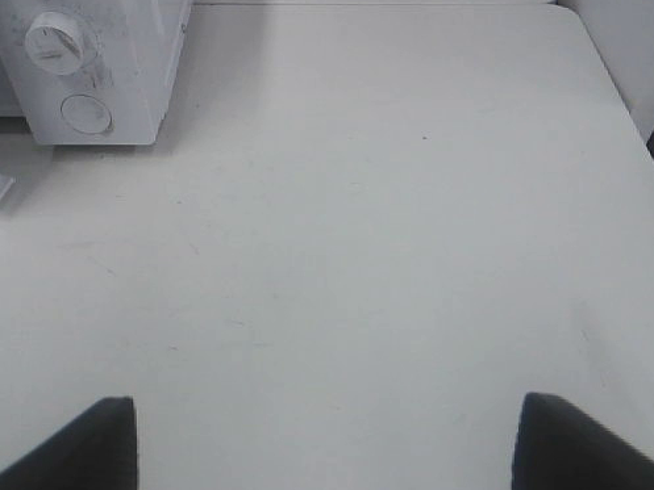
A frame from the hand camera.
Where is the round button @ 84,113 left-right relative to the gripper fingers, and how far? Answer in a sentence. The side-to-side move that centers the gripper on the round button @ 84,113 is 17.0 centimetres left.
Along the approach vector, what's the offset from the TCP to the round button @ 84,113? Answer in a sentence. Measured along the approach axis, the fingertips are short of the round button @ 84,113 by 40.1 centimetres.
